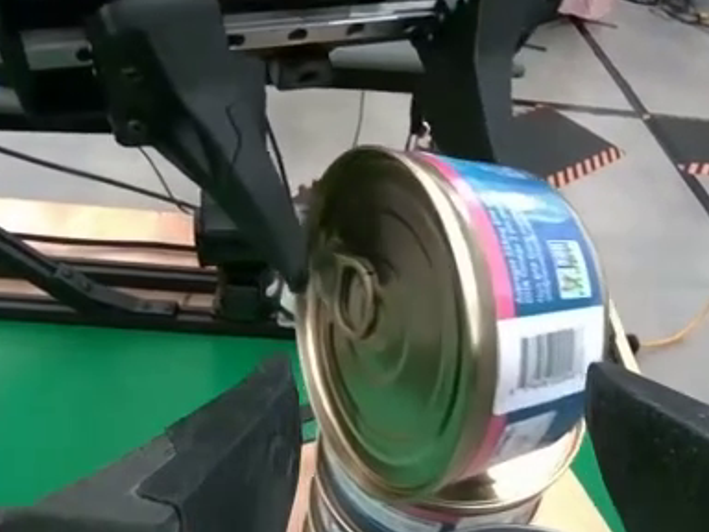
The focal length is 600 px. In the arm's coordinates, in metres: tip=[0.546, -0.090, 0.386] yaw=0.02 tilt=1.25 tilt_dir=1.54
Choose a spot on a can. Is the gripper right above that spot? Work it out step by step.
Can: pixel (451, 302)
Going straight down, the gripper lands at: (428, 452)
Error right in the image ≈ 0.000 m
Error up in the image ≈ 0.016 m
Image right, in the arm's axes = (cos(yaw), sin(yaw)) = (cos(0.02), sin(0.02)) = (1.000, 0.020)
Image up, in the arm's axes = (-sin(yaw), cos(yaw)) = (-0.020, 1.000)
Move = error right × image right + error up × image up = 0.000 × (1.000, 0.020) + 0.016 × (-0.020, 1.000) = (0.000, 0.016) m
Target = tip + move = (0.546, -0.090) + (0.000, 0.016) = (0.546, -0.074) m
Distance to move = √(0.000² + 0.016²) = 0.016 m
Lined up (within 0.02 m)? 0.016 < 0.02, so yes
